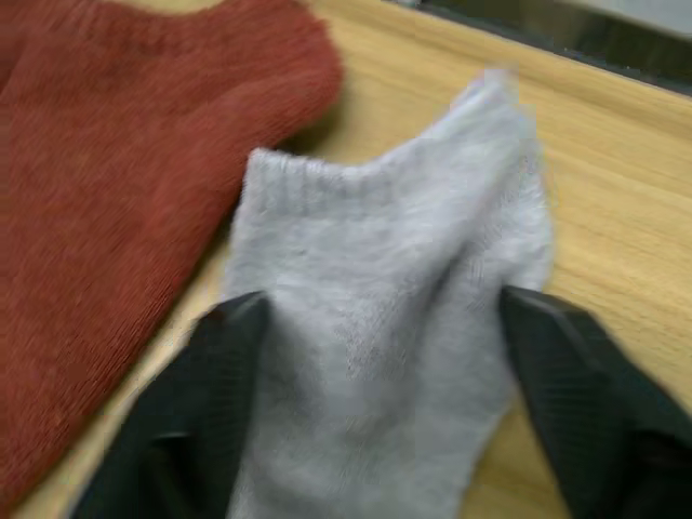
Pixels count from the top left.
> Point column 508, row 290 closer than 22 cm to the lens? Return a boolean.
true
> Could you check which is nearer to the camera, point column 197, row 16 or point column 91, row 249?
point column 91, row 249
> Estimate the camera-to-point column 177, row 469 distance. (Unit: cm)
6.4 cm
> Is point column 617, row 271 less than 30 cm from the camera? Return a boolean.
true
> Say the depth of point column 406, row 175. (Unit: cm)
10.5 cm
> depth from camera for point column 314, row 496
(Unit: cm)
8.7 cm
